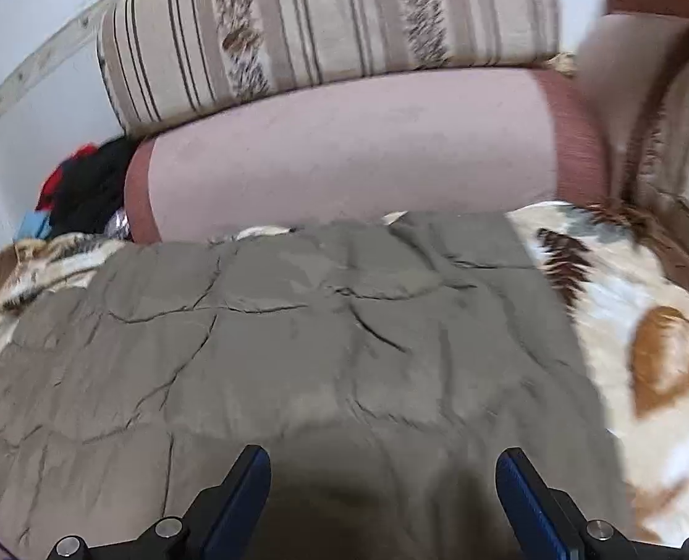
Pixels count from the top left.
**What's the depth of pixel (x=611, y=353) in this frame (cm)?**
Around 27.6 cm

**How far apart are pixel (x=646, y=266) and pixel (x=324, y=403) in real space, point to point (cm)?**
Around 42.3 cm

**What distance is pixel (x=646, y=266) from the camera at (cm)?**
Around 35.9 cm

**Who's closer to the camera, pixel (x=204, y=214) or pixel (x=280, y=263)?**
Pixel (x=280, y=263)

